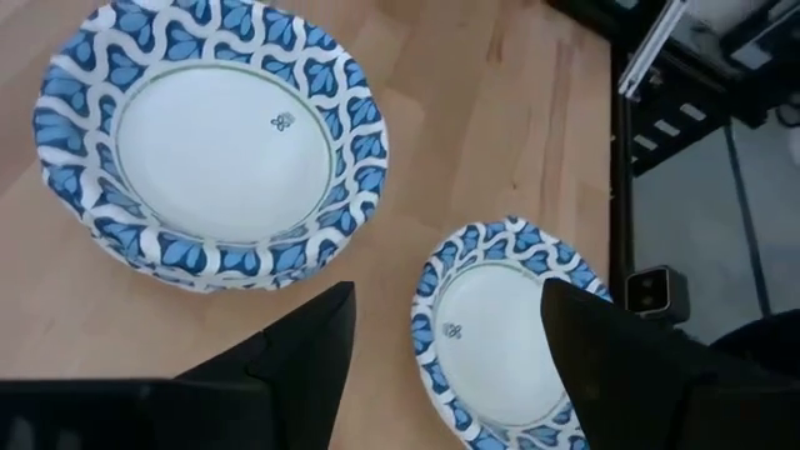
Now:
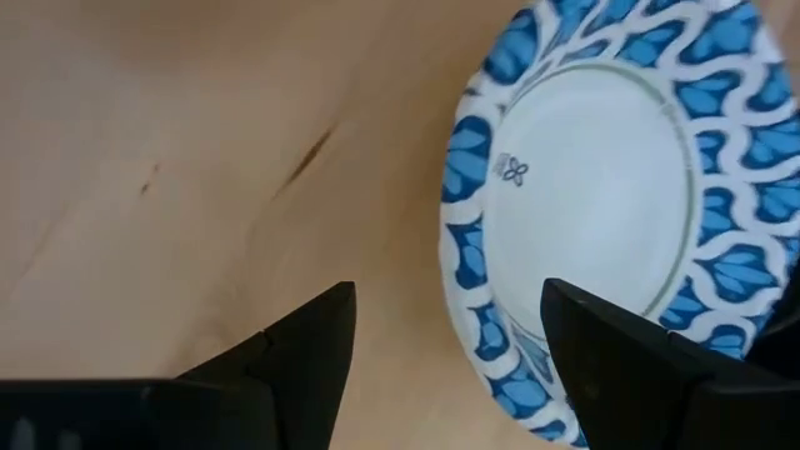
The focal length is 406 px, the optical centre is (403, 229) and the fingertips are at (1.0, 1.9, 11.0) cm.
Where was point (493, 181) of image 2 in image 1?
[442, 340]
